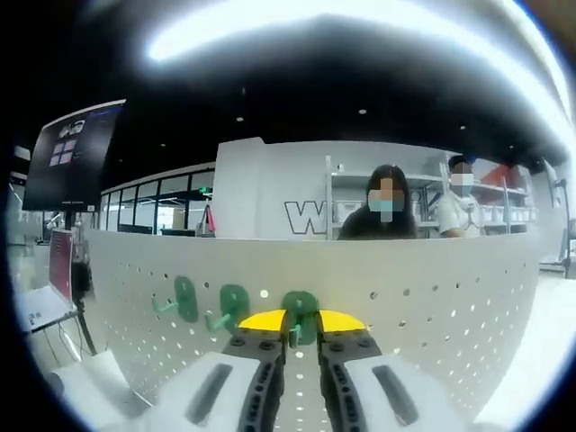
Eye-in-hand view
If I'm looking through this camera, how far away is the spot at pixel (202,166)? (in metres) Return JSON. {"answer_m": 3.53}
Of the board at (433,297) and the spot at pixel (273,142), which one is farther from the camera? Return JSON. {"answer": "spot at pixel (273,142)"}
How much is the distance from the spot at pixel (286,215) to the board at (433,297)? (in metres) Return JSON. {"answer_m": 2.62}
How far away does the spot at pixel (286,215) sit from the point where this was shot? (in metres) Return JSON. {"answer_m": 2.71}
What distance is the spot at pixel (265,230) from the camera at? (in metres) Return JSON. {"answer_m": 2.70}
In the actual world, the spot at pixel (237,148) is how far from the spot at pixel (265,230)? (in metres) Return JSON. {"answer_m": 1.38}
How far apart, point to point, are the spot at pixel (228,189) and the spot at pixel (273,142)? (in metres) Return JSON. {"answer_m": 1.04}
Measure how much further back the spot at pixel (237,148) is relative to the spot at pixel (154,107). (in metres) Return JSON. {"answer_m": 1.06}
